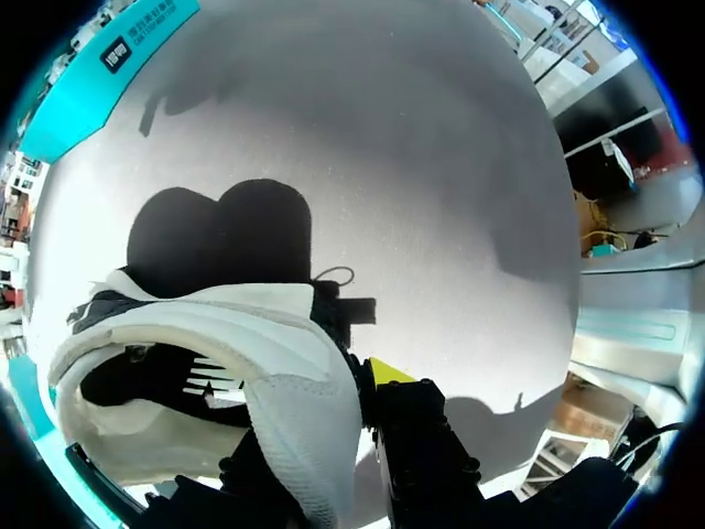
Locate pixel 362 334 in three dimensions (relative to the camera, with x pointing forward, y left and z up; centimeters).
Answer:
(15.1, -0.8, -4.3)

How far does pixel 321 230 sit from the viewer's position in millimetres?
152

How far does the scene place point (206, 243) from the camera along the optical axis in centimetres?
14.3

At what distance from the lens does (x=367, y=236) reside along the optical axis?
0.506ft

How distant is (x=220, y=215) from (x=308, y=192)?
0.07m

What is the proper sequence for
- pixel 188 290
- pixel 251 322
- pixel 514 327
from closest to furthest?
pixel 251 322 → pixel 188 290 → pixel 514 327

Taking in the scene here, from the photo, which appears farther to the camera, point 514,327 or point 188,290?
point 514,327

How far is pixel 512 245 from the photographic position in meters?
0.17

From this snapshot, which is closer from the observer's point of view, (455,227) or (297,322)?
(297,322)

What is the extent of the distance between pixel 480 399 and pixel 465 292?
0.10 metres

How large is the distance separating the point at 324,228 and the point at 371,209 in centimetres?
3.5

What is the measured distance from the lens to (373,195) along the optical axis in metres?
0.16

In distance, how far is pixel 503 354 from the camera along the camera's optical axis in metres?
0.16

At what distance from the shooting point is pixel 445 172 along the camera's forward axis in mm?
163

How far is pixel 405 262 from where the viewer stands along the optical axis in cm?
15.6

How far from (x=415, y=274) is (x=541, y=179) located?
0.638ft

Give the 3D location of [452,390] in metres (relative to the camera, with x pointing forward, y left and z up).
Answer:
(0.156, -0.081, -0.096)

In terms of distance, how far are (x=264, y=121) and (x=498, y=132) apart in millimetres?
223

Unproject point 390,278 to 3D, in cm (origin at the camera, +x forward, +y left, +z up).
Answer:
(15.4, -2.7, -0.5)

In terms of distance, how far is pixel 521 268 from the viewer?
166 mm

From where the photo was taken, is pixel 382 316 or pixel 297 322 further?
pixel 382 316

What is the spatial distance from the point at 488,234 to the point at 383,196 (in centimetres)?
9.1

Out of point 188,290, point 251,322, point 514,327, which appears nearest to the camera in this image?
point 251,322
